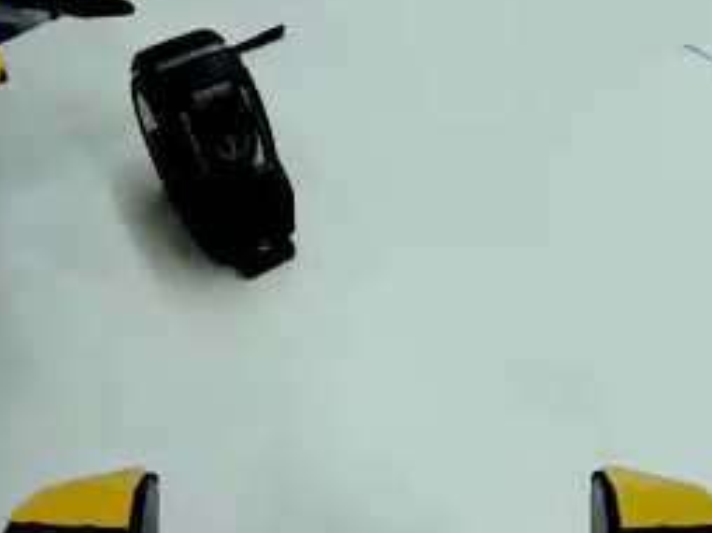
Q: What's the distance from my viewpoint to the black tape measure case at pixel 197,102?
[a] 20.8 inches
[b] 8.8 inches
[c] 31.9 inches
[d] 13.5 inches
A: b
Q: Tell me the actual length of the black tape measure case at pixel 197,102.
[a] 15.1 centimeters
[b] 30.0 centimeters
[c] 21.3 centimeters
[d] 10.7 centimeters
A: d
